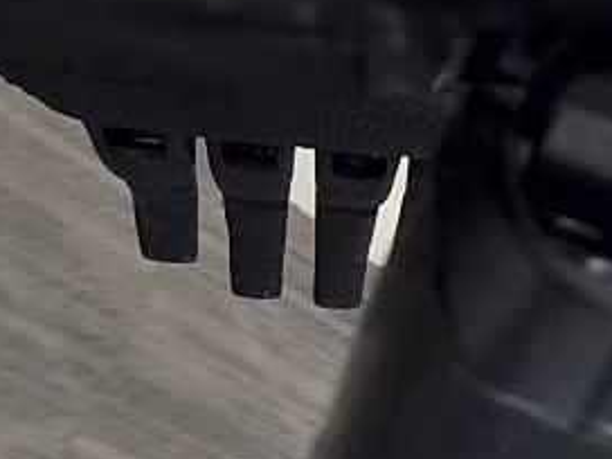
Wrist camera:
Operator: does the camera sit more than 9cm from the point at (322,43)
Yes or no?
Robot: No
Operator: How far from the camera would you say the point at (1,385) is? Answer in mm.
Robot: 627mm.
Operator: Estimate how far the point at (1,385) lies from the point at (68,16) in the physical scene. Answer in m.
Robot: It comes to 0.636m.
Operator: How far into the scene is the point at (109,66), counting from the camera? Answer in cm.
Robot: Approximately 6.9cm.
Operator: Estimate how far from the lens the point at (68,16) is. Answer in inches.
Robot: Roughly 2.4in.
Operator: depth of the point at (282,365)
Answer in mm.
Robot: Depth: 779mm.
